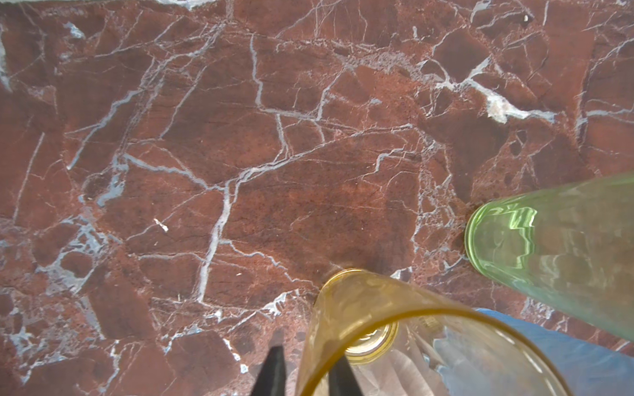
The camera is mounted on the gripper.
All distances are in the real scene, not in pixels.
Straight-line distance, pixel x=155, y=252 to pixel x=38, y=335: 8.9 cm.
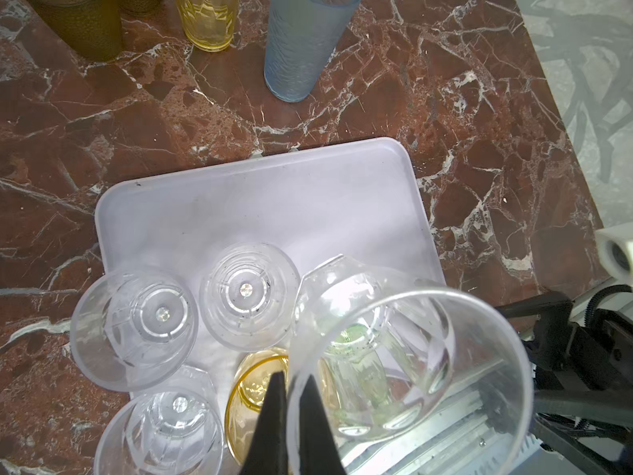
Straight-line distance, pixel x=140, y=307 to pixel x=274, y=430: 25.0 cm.
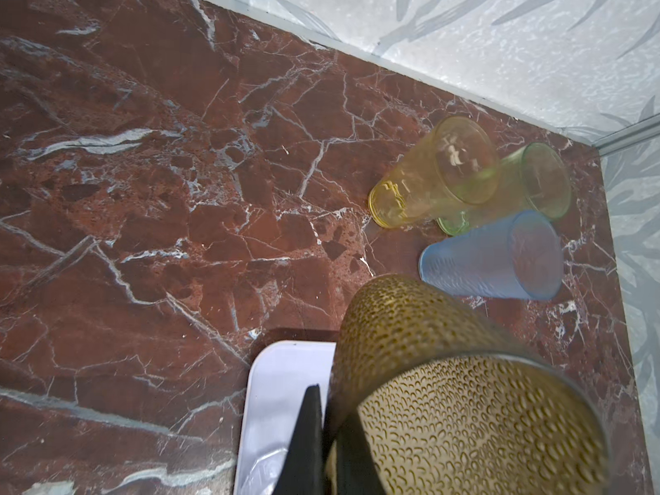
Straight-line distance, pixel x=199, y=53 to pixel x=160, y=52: 3.9 cm.
